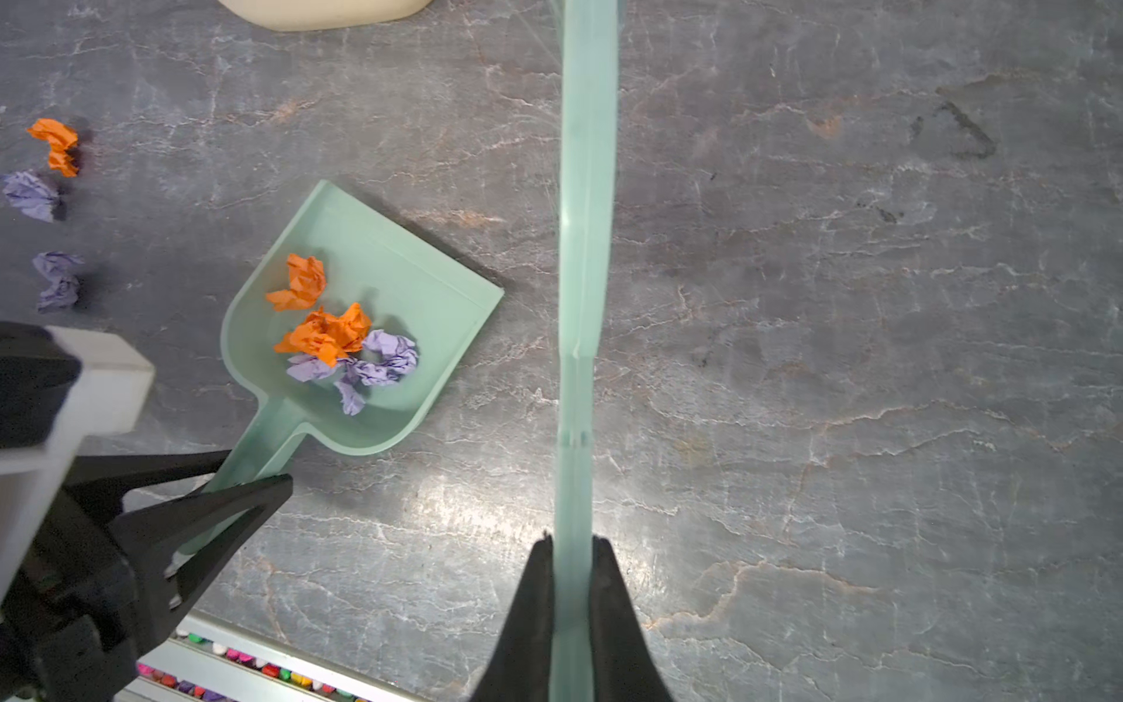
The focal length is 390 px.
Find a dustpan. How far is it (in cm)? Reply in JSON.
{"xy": [423, 298], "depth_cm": 27.2}
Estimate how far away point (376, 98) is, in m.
0.29
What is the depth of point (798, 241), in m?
0.25
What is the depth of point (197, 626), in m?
0.28
